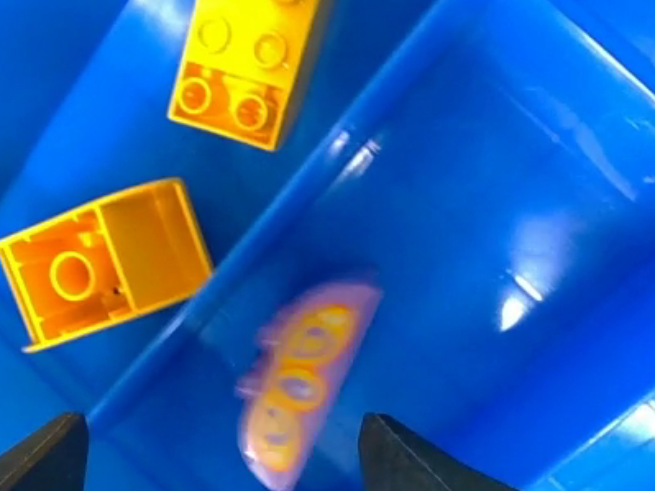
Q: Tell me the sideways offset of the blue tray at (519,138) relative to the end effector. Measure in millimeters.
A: Right by 80mm.
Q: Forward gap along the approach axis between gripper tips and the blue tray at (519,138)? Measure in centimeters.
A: 7.0cm.
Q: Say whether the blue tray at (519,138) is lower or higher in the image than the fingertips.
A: Higher.
